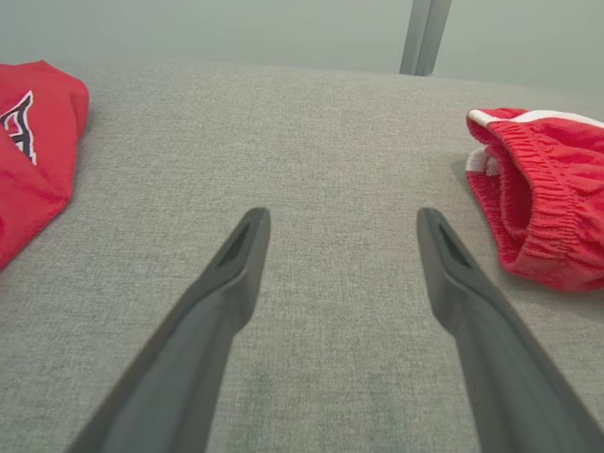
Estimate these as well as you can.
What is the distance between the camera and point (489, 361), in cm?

From where the picture was taken, point (489, 361) is about 6.5 cm away.

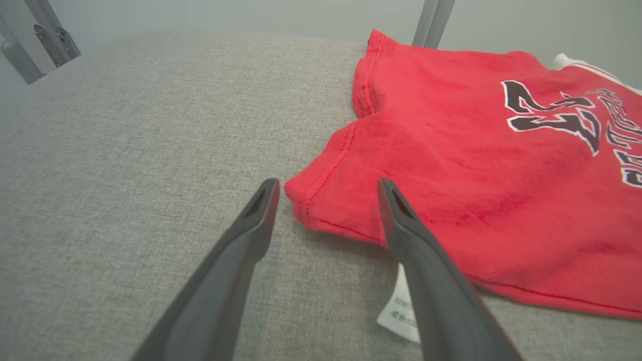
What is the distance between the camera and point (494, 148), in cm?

From where the picture was taken, point (494, 148) is about 16.4 cm away.

